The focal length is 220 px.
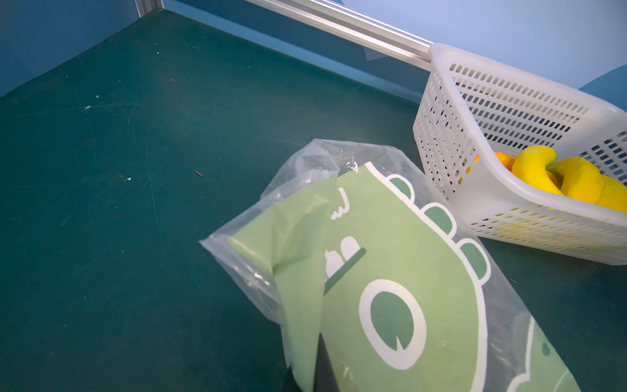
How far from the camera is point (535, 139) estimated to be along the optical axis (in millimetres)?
372

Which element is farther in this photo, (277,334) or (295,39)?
(295,39)

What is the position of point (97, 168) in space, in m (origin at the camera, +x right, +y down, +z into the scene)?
(-0.201, -0.031, 0.205)

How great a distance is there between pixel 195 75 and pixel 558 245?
1.638 feet

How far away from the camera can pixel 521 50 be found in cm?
36.7

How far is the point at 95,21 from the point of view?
0.31 m

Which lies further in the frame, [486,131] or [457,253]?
[486,131]

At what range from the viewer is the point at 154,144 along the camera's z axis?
23.2 cm

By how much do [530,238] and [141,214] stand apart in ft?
1.32

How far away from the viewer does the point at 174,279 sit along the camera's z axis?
17.2 centimetres

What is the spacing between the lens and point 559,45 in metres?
0.35

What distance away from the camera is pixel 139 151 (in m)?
0.22

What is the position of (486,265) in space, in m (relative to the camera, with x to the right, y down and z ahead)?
(0.114, 0.038, 0.142)

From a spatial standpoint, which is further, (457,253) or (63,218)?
(63,218)

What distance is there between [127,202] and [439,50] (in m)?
0.40

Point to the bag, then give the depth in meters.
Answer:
[372,271], 0.128 meters

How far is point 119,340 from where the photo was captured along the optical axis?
0.15 metres

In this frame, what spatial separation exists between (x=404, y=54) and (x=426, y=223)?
0.32 metres
